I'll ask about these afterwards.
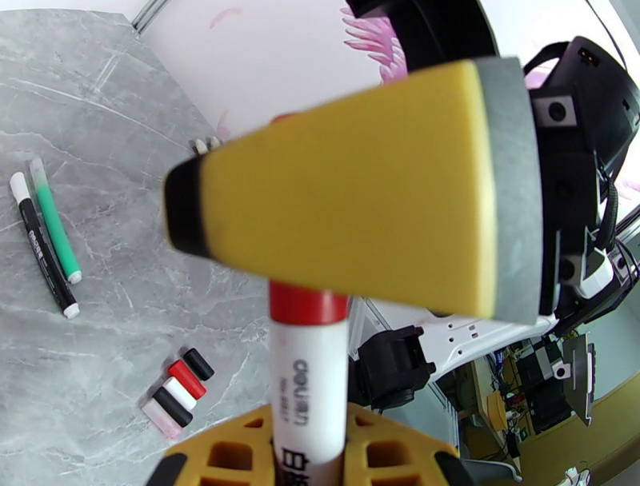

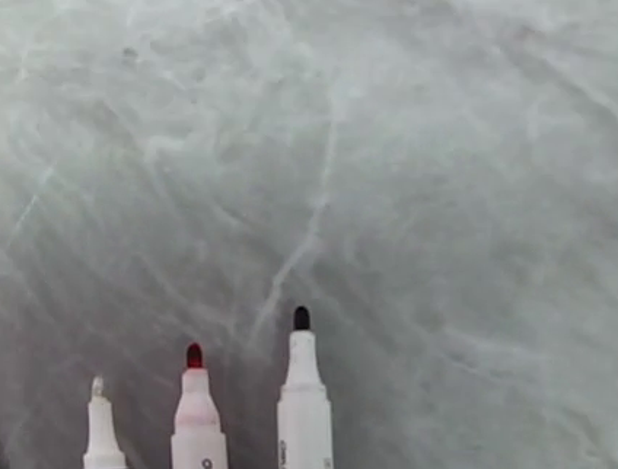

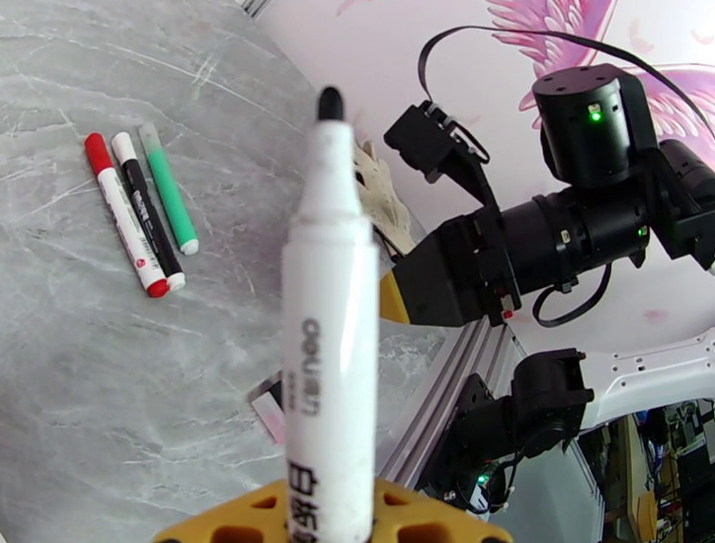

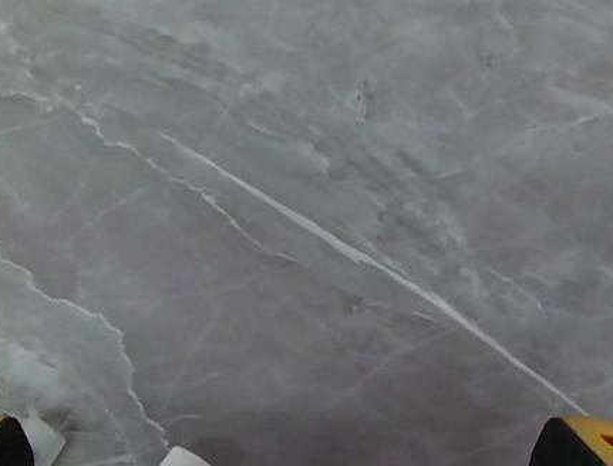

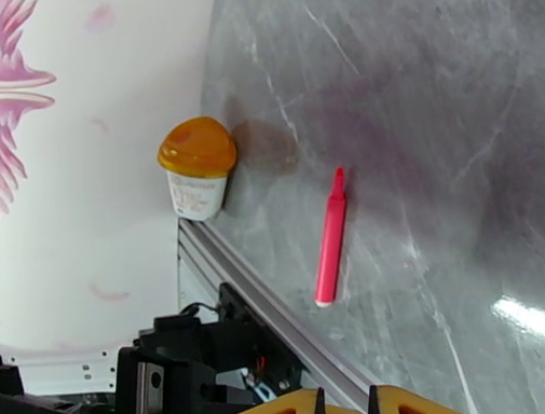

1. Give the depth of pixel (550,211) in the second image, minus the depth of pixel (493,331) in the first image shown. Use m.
-0.150
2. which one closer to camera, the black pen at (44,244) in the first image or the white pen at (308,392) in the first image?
white pen
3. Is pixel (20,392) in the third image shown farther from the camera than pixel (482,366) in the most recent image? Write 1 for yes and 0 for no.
0
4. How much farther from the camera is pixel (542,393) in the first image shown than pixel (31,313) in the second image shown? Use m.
1.612
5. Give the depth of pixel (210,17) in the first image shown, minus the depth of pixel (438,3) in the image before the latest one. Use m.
0.142
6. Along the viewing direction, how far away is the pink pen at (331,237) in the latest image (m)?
0.380
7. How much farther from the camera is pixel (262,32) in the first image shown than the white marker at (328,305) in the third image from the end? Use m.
0.476
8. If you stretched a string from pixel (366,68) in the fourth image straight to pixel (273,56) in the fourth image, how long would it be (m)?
0.054
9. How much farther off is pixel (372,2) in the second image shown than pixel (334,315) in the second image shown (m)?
0.037
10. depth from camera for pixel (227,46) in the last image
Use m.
0.583
